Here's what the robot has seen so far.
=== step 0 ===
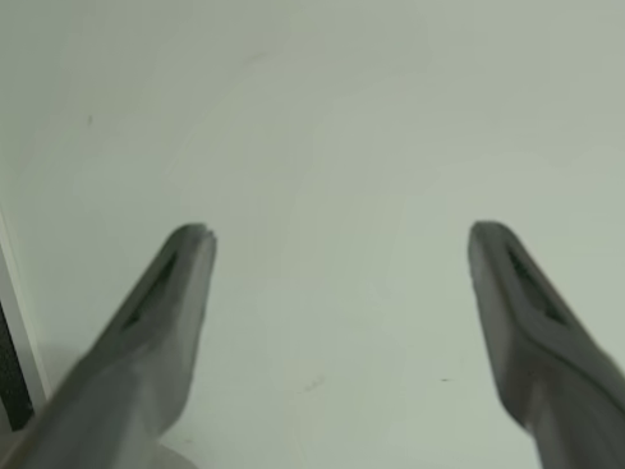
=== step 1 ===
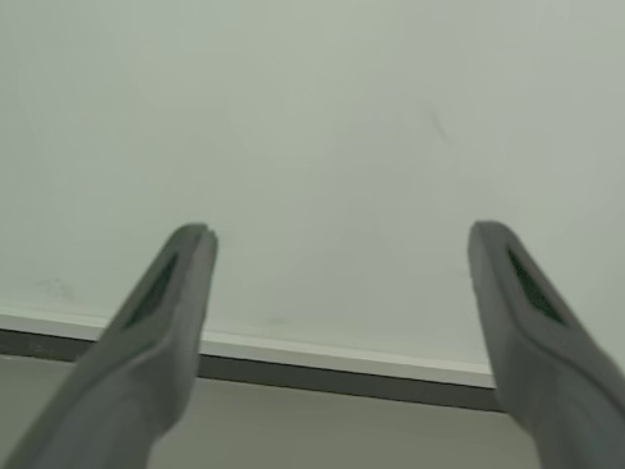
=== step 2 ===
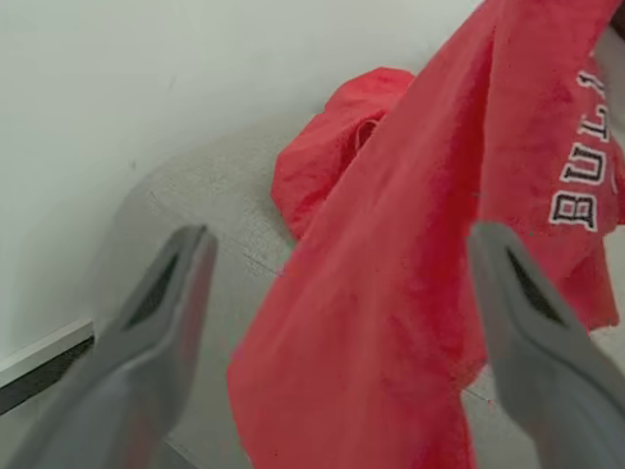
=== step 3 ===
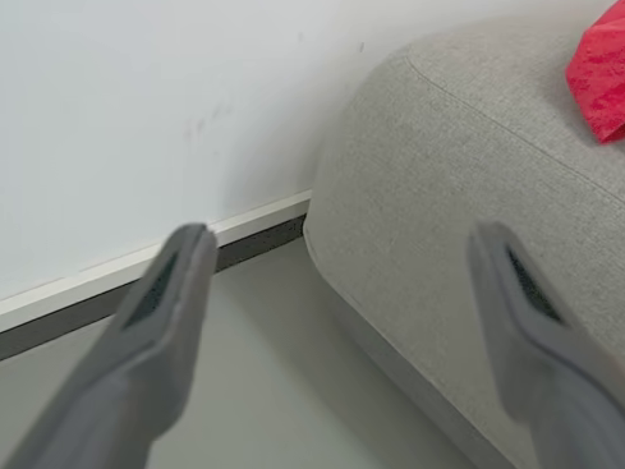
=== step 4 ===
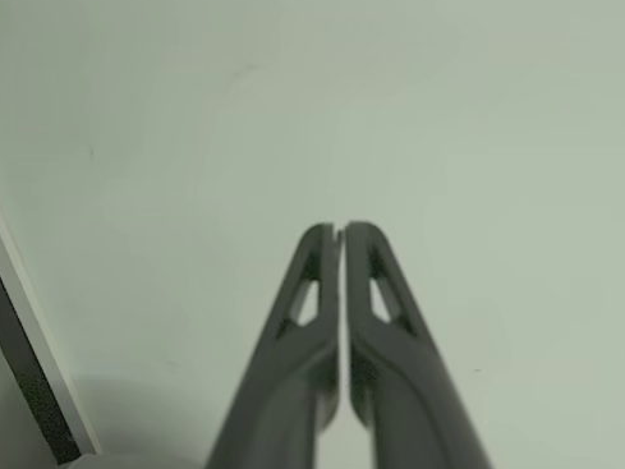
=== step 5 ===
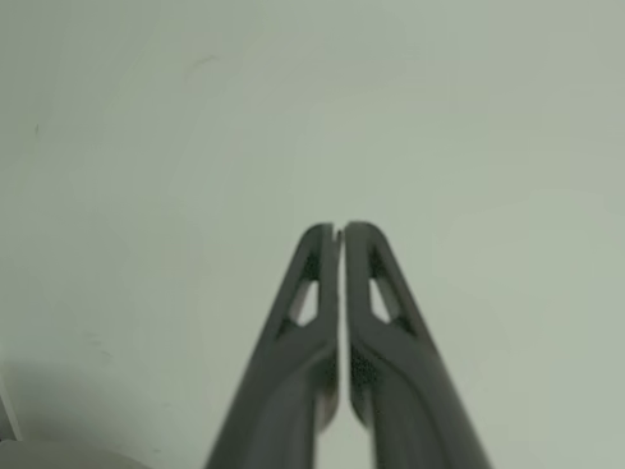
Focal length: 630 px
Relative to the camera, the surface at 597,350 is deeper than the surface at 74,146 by 11.9 centimetres.
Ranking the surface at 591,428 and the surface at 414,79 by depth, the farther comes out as the surface at 591,428.
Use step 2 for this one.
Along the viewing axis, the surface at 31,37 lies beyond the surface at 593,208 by 36.3 centimetres.
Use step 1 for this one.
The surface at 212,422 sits 73.4 centimetres from the camera.
